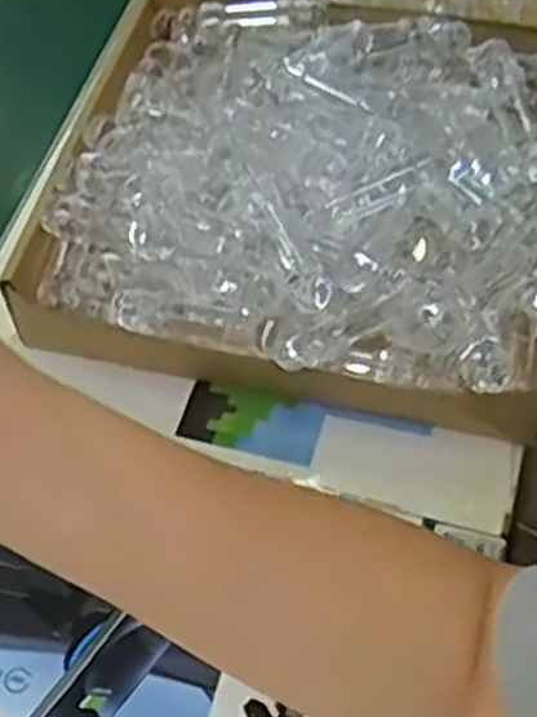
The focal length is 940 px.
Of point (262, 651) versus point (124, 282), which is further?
point (124, 282)

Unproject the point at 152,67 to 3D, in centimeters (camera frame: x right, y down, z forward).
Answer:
(-7.8, -18.8, 65.4)

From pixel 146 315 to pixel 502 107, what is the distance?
0.818ft

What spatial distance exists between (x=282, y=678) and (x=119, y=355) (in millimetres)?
237

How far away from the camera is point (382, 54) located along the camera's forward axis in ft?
2.03

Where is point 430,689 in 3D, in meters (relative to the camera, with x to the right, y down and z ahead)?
(0.063, 0.129, 0.360)

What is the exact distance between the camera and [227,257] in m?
0.50

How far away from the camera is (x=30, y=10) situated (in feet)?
3.25

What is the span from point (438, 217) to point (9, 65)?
661 mm

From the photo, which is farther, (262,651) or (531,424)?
(531,424)

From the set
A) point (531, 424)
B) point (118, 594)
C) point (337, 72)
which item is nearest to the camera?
point (118, 594)

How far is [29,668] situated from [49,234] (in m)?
0.24

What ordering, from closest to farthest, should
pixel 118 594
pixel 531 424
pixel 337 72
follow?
pixel 118 594
pixel 531 424
pixel 337 72

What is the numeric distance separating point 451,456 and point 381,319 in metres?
0.08

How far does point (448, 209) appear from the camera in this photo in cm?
54.0

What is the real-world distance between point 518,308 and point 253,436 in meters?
0.16

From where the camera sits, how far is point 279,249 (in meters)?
0.51

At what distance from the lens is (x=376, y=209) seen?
21.13 inches

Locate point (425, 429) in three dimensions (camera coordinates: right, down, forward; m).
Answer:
(0.084, 0.040, 0.519)

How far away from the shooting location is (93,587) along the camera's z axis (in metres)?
0.33

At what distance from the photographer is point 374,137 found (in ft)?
1.74

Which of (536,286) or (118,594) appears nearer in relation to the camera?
(118,594)

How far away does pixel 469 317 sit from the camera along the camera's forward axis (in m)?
0.49
